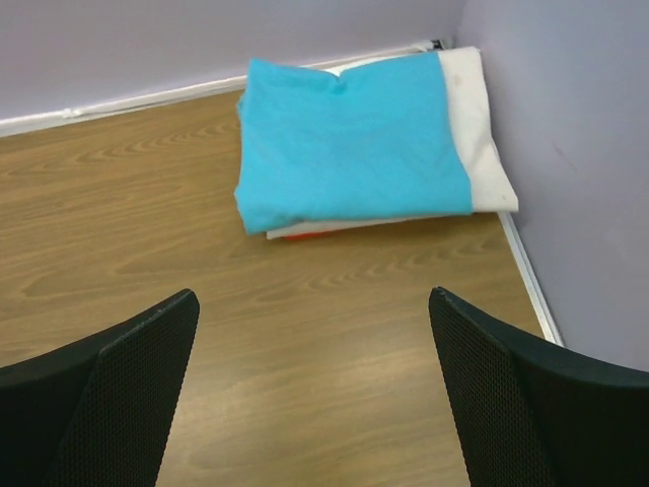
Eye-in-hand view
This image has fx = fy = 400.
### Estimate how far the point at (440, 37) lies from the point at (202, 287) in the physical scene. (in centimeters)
47.3 centimeters

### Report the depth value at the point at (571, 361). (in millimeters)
79 millimeters

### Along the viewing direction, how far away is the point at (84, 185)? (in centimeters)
50.3 centimeters

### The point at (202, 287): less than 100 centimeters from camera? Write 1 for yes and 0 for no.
1

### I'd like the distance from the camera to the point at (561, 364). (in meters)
0.077 meters

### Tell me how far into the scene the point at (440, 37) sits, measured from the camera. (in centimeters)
56.3 centimeters

